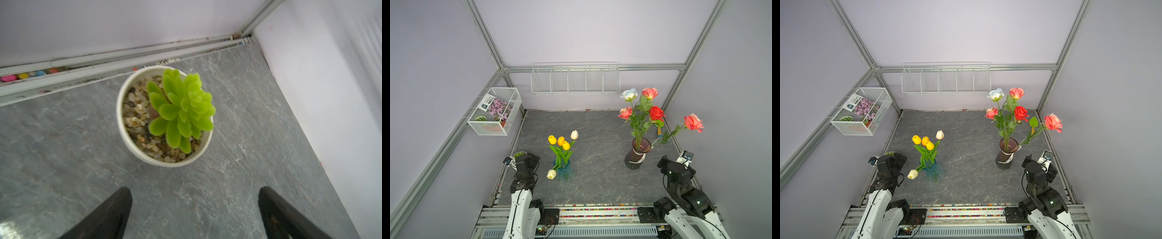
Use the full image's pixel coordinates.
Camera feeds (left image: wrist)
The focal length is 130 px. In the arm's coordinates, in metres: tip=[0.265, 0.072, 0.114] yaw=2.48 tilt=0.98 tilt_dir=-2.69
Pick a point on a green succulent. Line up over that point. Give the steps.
Green succulent: at (182, 107)
Spot straight below the gripper: (150, 185)
Gap right in the image ≈ -0.017 m (measured parallel to the ground, though from here the point appears right of the landing spot)
Gap up in the image ≈ 0.054 m
Image right, in the arm's axes = (cos(yaw), sin(yaw)) = (cos(2.48), sin(2.48)) = (-0.789, 0.614)
Image up, in the arm's axes = (-sin(yaw), cos(yaw)) = (-0.614, -0.789)
Move = gap right × image right + gap up × image up = -0.017 × (-0.789, 0.614) + 0.054 × (-0.614, -0.789) = (-0.020, -0.053) m
Target = tip + move = (0.265, 0.072) + (-0.020, -0.053) = (0.245, 0.019) m
Length of the move = √((-0.020)² + (-0.053)²) = 0.057 m
Lined up to begin with (within 0.02 m)? 0.057 ≥ 0.02, so no
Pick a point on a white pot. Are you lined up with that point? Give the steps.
White pot: at (119, 115)
Spot straight below the gripper: (150, 185)
Gap right in the image ≈ -0.054 m
Gap up in the image ≈ 0.050 m
Image right, in the arm's axes = (cos(yaw), sin(yaw)) = (cos(2.48), sin(2.48)) = (-0.789, 0.614)
Image up, in the arm's axes = (-sin(yaw), cos(yaw)) = (-0.614, -0.789)
Move = gap right × image right + gap up × image up = -0.054 × (-0.789, 0.614) + 0.050 × (-0.614, -0.789) = (0.012, -0.073) m
Target = tip + move = (0.265, 0.072) + (0.012, -0.073) = (0.277, -0.001) m
Length of the move = √(0.012² + (-0.073)²) = 0.074 m
Lined up (within 0.02 m)? 0.074 ≥ 0.02, so no
